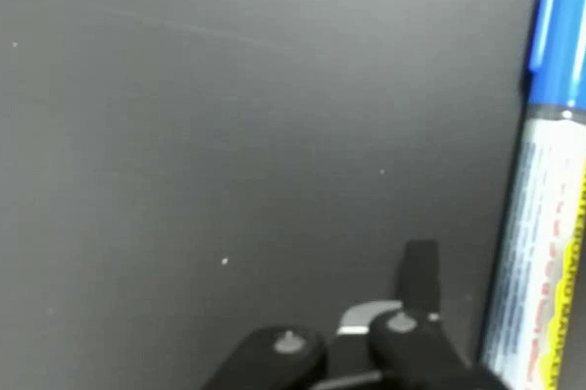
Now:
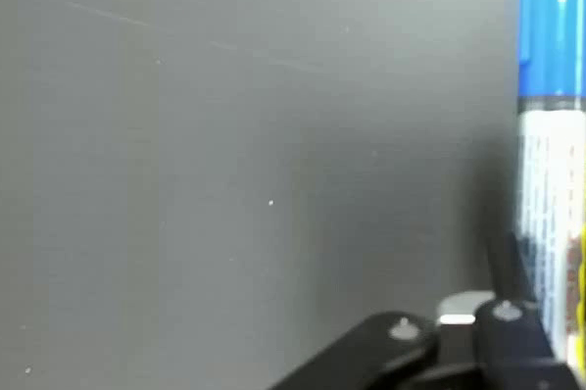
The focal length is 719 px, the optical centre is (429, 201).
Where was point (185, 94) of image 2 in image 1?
[70, 93]
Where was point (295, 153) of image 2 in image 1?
[259, 177]
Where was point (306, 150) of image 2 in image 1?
[276, 172]
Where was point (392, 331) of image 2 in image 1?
on the gripper
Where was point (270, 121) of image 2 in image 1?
[215, 130]
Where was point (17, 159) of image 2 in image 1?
out of view
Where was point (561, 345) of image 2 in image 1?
moved
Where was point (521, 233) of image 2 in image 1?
moved
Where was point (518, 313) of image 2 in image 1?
on the gripper
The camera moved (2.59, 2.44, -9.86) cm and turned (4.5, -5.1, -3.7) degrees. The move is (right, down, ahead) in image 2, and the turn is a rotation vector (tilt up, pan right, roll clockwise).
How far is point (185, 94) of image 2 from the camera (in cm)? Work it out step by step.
Same point in image 1: (70, 93)
Lens distortion: small
Corrected for the turn = (70, 93) rotated by (-4.5, 5.1, 3.7) degrees = (155, 133)
Shift in y = 133 - 94 = 39 px
Pixels from centre = 133 - 201 = -68 px
Depth = (focal length · move down - pixels from centre · move ahead) / shift = (719 · 2.44 - (-68) · (-9.86)) / 39 = (1754.36 - 670.48) / 39 = 1083.88 / 39 = 27.8 cm
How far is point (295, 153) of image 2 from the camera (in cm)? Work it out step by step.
Same point in image 1: (259, 177)
Lens distortion: small
Corrected for the turn = (259, 177) rotated by (-4.5, 5.1, 3.7) degrees = (325, 225)
Shift in y = 225 - 153 = 72 px
Pixels from centre = 225 - 201 = 24 px
Depth = (focal length · move down - pixels from centre · move ahead) / shift = (719 · 2.44 - 24 · (-9.86)) / 72 = (1754.36 - (-236.64)) / 72 = 1991 / 72 = 27.7 cm
